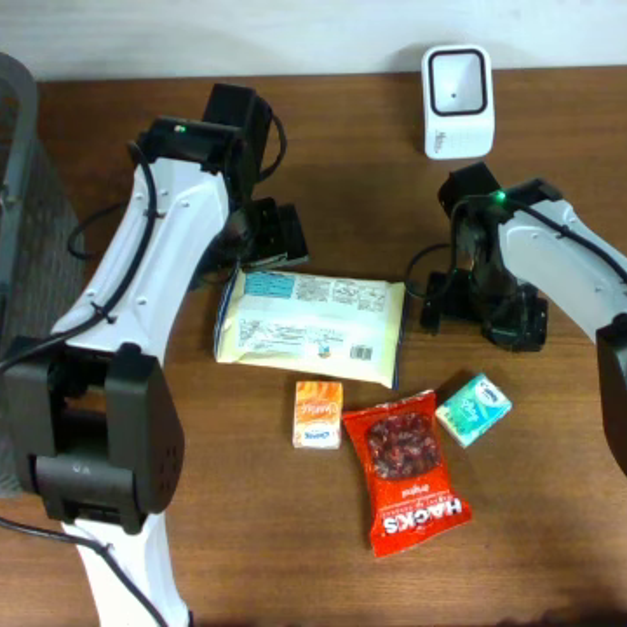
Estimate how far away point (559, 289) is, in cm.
62.7
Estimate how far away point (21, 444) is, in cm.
50.6
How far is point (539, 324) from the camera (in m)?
0.877
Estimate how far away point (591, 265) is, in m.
0.595
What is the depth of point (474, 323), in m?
0.849
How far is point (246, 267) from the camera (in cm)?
79.1
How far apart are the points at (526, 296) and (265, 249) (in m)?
0.288
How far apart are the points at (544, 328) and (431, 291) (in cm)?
13.1
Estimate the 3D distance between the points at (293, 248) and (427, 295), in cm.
16.4
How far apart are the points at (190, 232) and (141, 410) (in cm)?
15.2
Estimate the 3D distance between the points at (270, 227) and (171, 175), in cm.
21.1
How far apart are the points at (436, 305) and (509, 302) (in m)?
0.098
